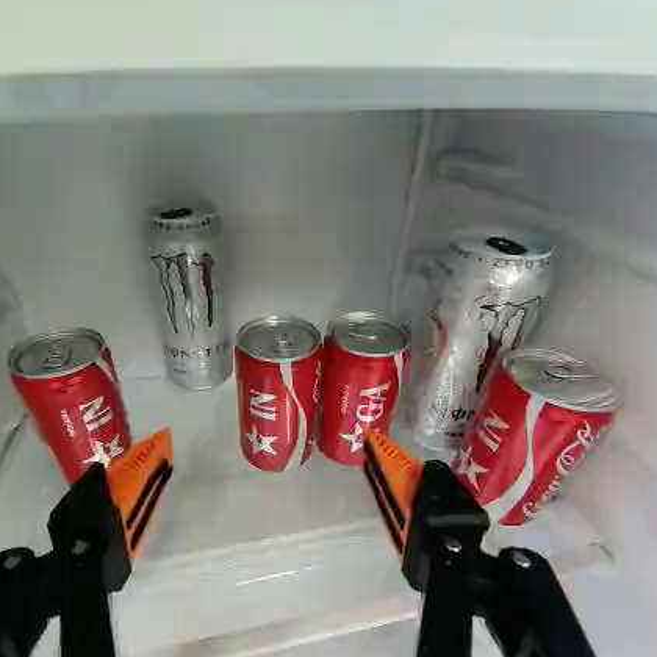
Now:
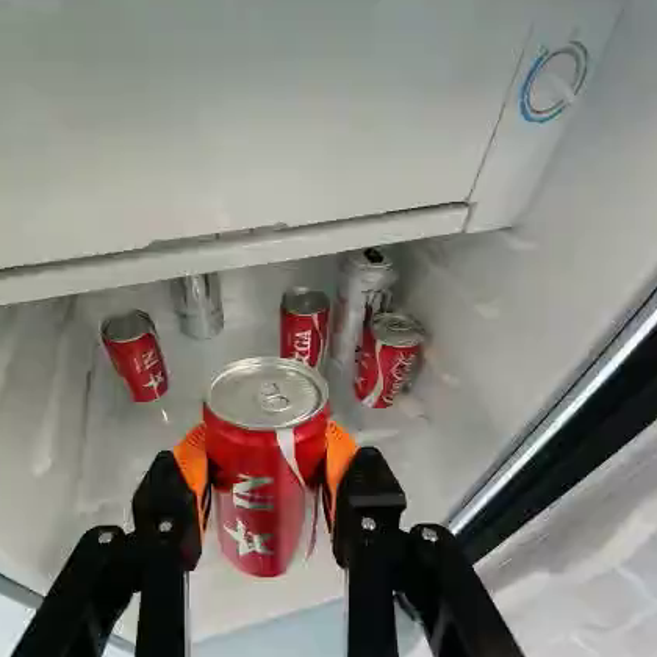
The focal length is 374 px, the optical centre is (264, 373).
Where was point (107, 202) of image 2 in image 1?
out of view
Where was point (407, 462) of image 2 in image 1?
hidden
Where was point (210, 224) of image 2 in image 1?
out of view
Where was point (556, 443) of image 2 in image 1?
out of view
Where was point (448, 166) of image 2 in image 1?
out of view
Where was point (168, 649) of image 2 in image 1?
on the gripper
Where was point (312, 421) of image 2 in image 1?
moved
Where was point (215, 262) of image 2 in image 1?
[202, 17]
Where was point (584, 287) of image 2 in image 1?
out of view
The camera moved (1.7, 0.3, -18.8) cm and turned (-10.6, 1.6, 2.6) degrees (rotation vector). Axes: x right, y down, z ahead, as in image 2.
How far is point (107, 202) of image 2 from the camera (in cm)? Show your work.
Same point in image 1: out of view, so can't triangulate
Estimated depth ≈ 18.7 cm
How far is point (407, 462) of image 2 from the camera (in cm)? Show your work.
Same point in image 1: hidden, so can't triangulate
Estimated depth ≈ 41.5 cm
